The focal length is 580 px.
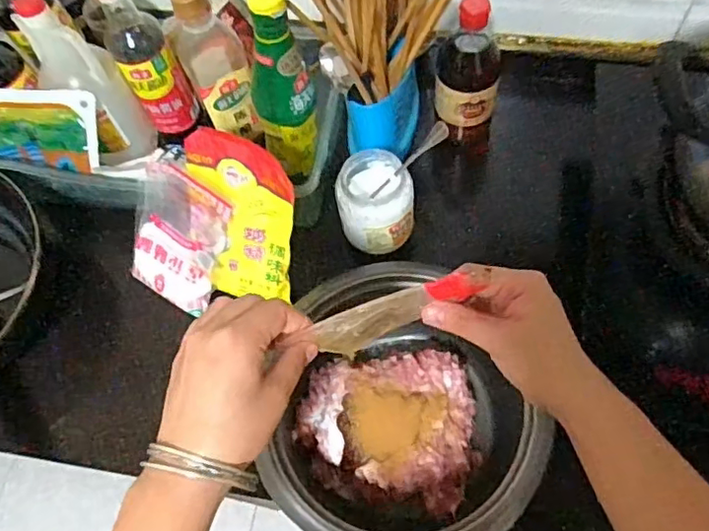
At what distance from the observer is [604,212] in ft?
2.198

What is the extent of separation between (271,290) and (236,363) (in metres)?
0.334

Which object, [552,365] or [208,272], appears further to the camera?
[208,272]

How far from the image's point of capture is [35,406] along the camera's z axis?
665mm

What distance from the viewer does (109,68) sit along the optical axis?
0.673 metres

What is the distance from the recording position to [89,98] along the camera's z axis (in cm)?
65.4

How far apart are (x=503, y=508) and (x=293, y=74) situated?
44.5 cm

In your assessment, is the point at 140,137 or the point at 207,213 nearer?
the point at 207,213

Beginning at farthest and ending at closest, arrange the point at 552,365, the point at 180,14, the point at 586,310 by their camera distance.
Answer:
the point at 586,310 > the point at 180,14 > the point at 552,365

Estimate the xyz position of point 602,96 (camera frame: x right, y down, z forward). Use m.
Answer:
(0.284, -0.194, 0.661)

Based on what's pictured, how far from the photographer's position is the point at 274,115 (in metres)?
0.624

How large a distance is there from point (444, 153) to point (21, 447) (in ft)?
2.065

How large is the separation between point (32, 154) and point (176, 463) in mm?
523

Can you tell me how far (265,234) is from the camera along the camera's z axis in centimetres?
61.8

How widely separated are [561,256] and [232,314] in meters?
0.525

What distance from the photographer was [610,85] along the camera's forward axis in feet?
2.135

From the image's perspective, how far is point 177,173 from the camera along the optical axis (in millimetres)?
622

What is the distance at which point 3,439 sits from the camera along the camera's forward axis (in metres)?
0.625

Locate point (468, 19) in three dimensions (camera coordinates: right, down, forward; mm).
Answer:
(119, -256, 607)

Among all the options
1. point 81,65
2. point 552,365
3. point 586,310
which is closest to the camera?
point 552,365

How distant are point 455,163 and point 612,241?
0.806ft

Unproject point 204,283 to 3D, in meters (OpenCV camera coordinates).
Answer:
(-0.167, 0.020, 0.659)
